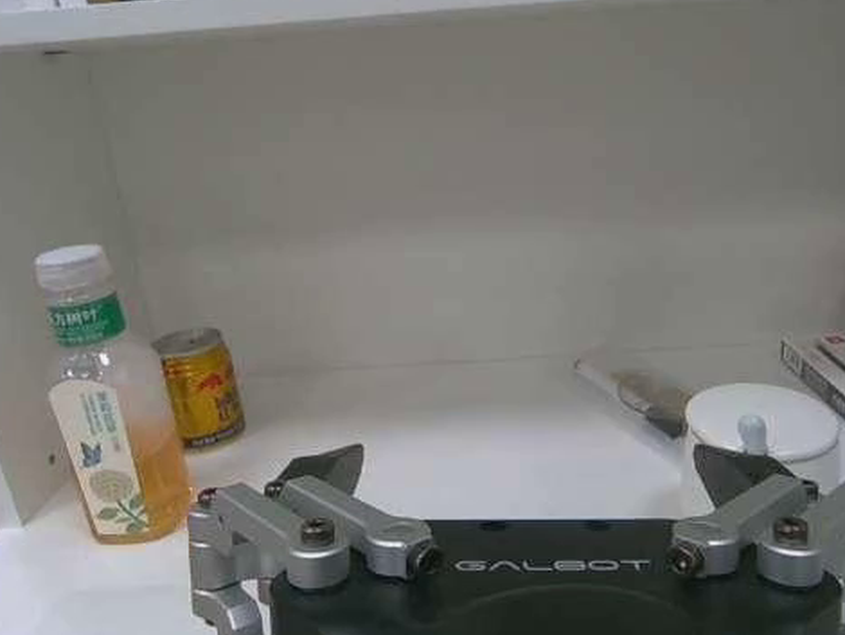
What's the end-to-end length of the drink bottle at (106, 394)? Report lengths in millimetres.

206

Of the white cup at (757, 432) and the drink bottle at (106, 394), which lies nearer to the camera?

white cup

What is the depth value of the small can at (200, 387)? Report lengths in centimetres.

57.9

